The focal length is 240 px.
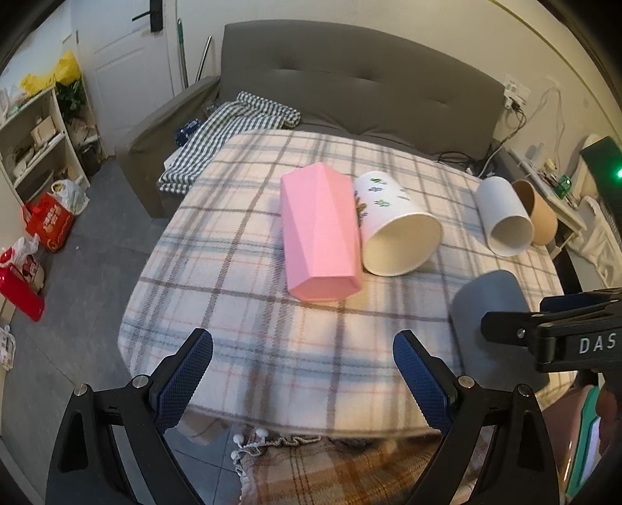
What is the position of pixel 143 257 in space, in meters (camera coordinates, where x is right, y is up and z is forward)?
(-0.629, 0.034, 0.801)

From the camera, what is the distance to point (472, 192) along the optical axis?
1.026 ft

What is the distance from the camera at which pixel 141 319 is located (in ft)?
0.53

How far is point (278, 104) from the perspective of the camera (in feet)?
2.51

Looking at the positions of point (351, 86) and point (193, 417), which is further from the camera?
point (351, 86)

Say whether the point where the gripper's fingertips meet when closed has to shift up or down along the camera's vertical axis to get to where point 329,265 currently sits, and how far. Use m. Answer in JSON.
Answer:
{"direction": "up", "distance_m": 0.035}

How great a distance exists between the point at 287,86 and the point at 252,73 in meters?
0.16

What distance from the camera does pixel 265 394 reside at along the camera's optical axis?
0.14m

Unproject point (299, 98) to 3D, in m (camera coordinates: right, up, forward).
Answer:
(-0.011, 0.639, 0.746)

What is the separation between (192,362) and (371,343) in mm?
130

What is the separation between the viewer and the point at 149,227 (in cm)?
88.4

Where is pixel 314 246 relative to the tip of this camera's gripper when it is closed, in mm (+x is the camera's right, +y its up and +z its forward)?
(8, 47, 22)

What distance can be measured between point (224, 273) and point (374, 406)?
15.6 centimetres

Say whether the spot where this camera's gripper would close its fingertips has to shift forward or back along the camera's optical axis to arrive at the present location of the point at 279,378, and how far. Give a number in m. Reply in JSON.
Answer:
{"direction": "forward", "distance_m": 0.019}

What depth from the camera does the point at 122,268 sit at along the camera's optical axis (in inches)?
30.30

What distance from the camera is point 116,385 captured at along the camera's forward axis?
1.754 feet

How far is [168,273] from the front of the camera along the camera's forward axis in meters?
0.19

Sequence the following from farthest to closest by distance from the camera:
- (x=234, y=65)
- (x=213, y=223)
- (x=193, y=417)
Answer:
1. (x=234, y=65)
2. (x=213, y=223)
3. (x=193, y=417)

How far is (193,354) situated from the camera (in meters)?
0.09

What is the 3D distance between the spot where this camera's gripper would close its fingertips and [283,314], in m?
0.05

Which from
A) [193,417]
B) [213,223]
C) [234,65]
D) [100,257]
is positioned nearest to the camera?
[193,417]

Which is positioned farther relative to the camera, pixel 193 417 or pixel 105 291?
pixel 105 291

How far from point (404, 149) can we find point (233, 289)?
87.1 cm

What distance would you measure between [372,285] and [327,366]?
79 millimetres

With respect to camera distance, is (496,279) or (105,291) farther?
(105,291)

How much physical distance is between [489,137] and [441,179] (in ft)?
2.49

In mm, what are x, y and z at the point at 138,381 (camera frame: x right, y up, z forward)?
(-58, -41, 63)
